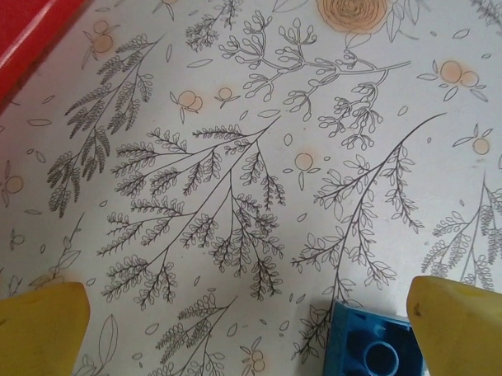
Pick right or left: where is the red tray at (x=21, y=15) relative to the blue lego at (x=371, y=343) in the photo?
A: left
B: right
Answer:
A
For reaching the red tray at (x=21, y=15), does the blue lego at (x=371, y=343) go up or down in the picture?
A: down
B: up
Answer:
B
